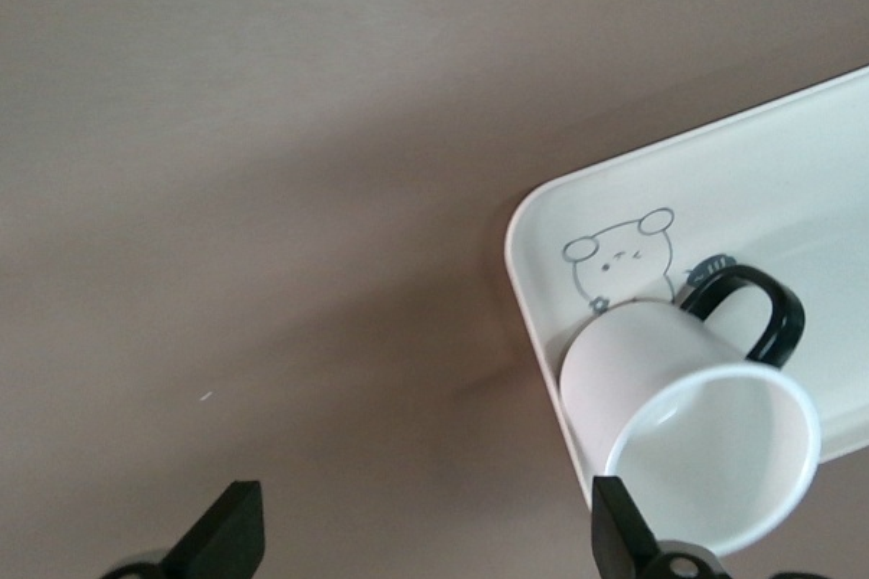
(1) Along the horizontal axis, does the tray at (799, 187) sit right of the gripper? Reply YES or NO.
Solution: YES
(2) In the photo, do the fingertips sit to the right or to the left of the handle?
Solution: left
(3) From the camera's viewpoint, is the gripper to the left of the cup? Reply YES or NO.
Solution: YES
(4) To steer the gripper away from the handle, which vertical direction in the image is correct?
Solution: down
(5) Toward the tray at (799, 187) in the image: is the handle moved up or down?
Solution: up
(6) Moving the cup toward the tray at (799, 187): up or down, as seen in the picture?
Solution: up
